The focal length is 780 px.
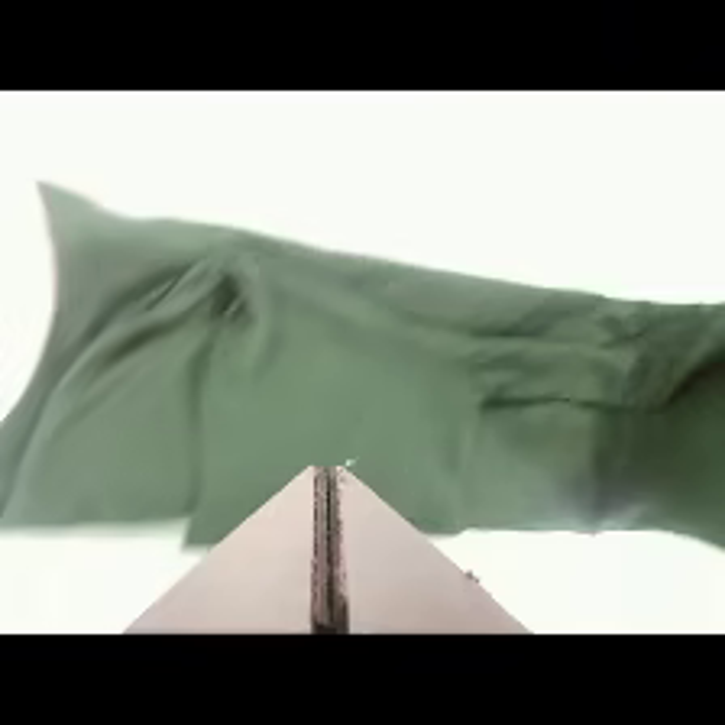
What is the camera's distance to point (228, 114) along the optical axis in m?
0.410

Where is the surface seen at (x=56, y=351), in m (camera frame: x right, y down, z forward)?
(-0.131, -0.011, 0.362)

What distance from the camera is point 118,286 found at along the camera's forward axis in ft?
1.215

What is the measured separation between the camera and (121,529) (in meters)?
0.382

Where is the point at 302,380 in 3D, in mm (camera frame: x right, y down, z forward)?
(-18, 3, 406)

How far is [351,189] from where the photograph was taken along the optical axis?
0.446 metres

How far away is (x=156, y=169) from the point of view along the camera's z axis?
0.396 m

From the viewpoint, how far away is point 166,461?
38.3 cm

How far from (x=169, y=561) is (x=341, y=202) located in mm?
218

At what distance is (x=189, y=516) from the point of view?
39.0 centimetres

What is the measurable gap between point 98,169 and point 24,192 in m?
0.037

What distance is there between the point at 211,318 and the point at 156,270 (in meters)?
0.037

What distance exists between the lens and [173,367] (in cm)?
38.4

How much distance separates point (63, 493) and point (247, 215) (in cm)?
17.2

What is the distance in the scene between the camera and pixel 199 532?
1.286ft

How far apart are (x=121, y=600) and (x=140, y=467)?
0.071 meters

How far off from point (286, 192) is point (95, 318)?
0.129 m

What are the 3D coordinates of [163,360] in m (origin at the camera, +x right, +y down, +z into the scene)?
(-0.086, -0.007, 0.382)
